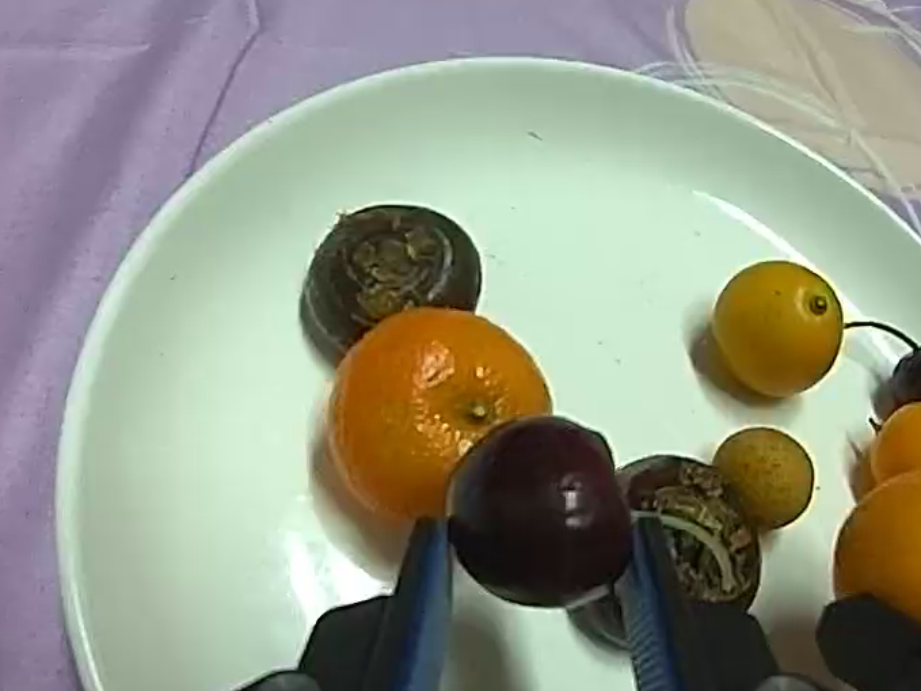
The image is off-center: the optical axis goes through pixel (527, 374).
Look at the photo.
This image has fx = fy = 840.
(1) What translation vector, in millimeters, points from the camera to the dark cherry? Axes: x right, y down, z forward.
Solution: (1, 24, 110)
